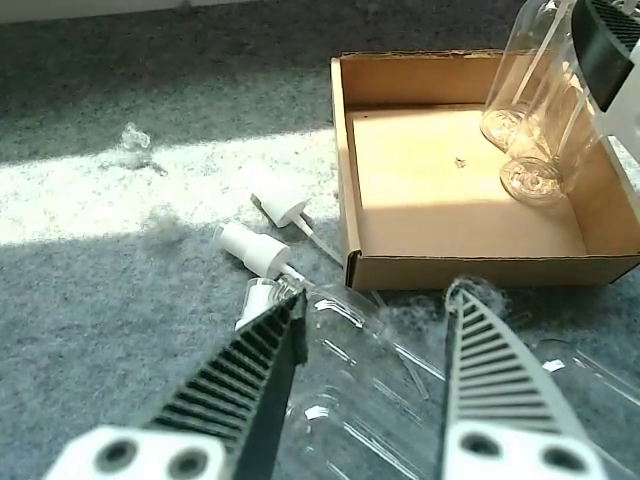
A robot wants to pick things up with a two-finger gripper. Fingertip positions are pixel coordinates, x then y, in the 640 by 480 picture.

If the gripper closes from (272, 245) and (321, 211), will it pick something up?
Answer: No

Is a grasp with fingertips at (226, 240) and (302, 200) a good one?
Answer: No

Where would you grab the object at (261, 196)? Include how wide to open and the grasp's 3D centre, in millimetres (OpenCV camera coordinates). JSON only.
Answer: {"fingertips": [[246, 214], [296, 184]], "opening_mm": 37, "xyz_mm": [-30, -25, 281]}

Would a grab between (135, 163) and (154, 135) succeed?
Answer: Yes

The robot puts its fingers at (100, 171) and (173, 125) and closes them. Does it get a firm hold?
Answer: Yes

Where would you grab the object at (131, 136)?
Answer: [[130, 122], [143, 173]]

